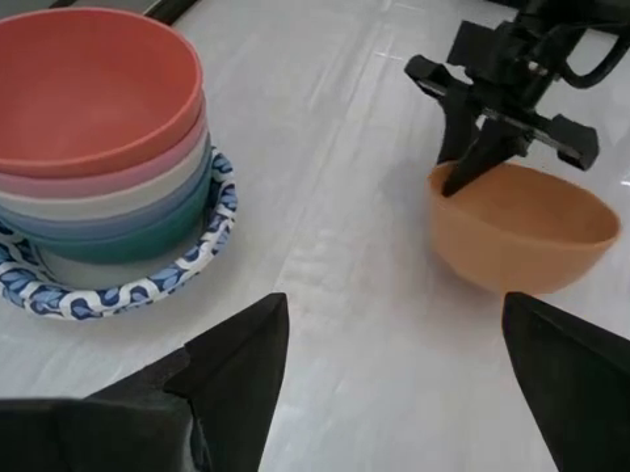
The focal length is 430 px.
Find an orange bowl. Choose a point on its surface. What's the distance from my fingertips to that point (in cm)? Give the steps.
Where the fingertips would meet: at (395, 316), depth: about 11.0 cm
Orange bowl: at (541, 249), depth: about 28.9 cm
Ahead = object depth - fingertip depth = 28.9 - 11.0 = 17.9 cm
Right of the fingertips: about 11.6 cm
Down from the fingertips: about -1.4 cm
Distance = sqrt(ahead^2 + right^2 + down^2) = sqrt(17.9^2 + 11.6^2 + (-1.4)^2) = 21.4 cm
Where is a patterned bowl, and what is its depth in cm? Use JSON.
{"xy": [4, 255], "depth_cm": 29.8}
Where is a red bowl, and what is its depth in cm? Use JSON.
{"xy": [68, 84], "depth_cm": 31.2}
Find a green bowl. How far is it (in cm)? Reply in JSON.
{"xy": [141, 244], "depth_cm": 30.0}
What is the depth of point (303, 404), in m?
0.316
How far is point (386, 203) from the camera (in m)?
0.434
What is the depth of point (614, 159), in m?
0.517
